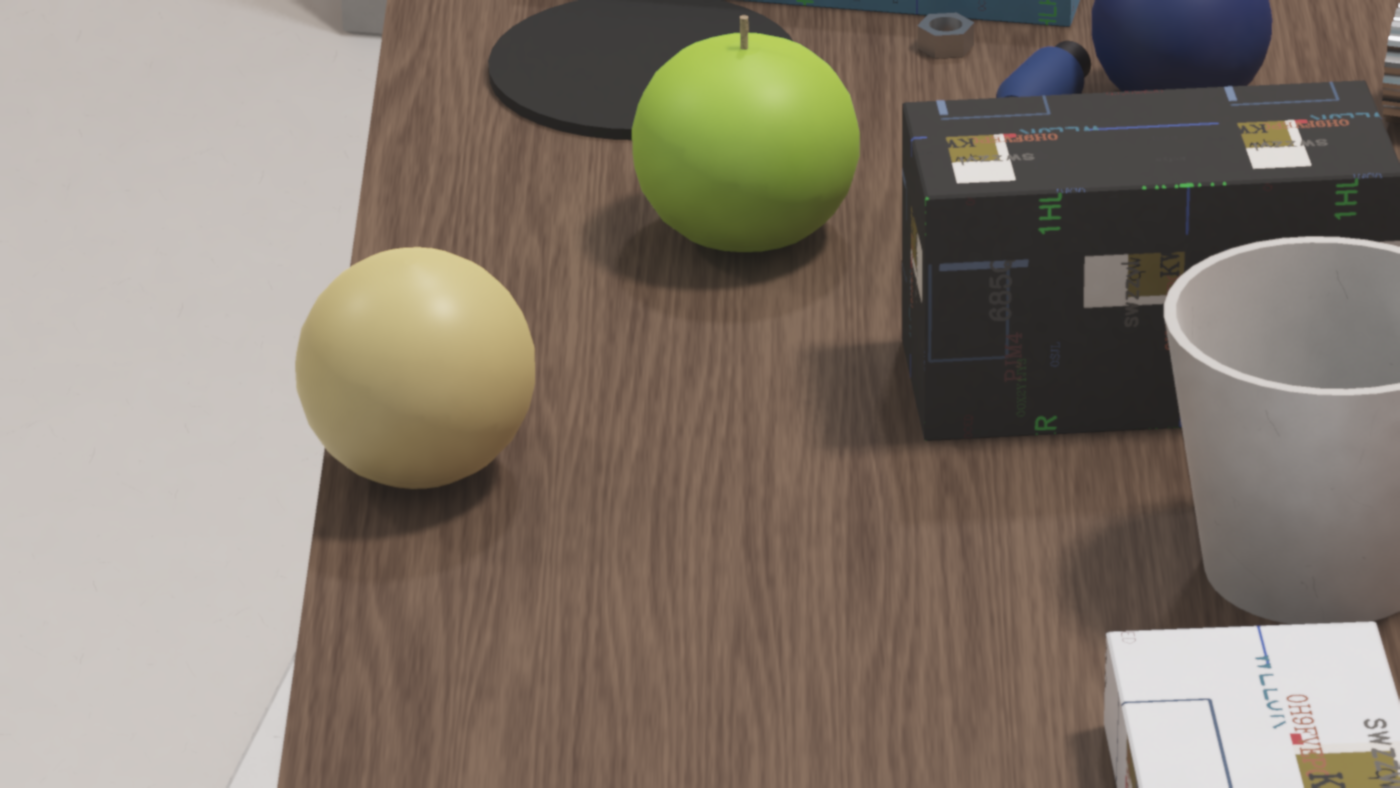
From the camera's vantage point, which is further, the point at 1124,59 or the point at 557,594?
the point at 1124,59

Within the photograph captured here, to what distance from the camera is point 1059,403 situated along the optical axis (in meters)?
1.502

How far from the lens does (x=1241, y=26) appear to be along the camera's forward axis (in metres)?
1.650

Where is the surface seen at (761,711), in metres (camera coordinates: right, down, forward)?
(0.016, 0.083, 1.386)

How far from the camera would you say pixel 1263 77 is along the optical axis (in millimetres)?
1703

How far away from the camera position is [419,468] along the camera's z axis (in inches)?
57.50

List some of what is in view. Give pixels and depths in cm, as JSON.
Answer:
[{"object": "box", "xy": [1106, 236], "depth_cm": 147.7}, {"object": "cup", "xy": [1289, 448], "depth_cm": 138.1}]

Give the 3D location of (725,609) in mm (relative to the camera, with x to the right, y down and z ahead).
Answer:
(7, 58, 1430)

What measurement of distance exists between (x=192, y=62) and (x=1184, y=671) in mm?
1831

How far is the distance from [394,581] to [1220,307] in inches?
9.26

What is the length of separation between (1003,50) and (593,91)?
136mm

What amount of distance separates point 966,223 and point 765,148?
0.112 meters

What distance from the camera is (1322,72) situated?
5.596 ft

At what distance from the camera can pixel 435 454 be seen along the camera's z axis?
1457 mm

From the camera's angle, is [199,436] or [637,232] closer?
[637,232]

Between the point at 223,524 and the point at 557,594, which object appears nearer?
the point at 557,594

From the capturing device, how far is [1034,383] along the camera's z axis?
149.8 centimetres

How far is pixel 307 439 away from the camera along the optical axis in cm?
272.5
